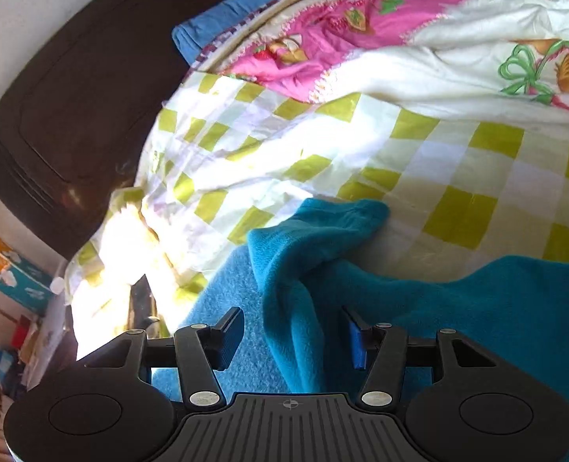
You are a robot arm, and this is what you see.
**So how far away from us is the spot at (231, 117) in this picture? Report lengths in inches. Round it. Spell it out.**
Nineteen inches

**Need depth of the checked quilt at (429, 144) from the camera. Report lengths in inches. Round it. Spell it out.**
Eleven inches

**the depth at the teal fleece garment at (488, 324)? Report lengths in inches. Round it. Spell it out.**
Five inches

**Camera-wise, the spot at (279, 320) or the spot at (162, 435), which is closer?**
The spot at (162, 435)

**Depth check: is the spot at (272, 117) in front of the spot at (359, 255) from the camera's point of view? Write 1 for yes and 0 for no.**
0

